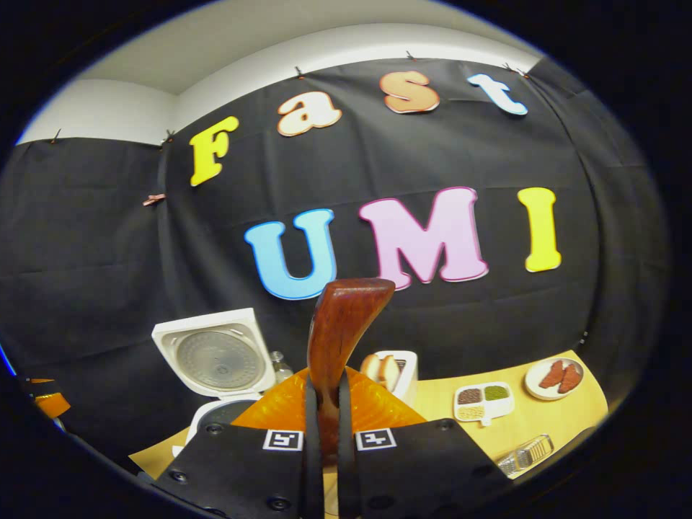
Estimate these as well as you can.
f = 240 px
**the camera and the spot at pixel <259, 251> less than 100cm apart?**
yep

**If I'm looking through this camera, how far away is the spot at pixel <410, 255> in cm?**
67.1cm

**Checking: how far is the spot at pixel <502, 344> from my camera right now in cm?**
60.6cm

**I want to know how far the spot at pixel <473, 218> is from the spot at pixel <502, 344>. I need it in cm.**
49.2cm

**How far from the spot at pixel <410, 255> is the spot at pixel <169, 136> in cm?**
123.2cm

